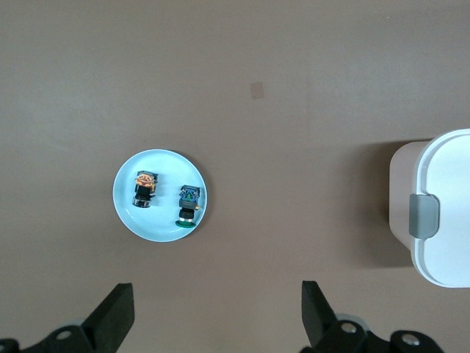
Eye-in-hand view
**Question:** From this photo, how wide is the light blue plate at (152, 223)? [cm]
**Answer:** 18.2 cm

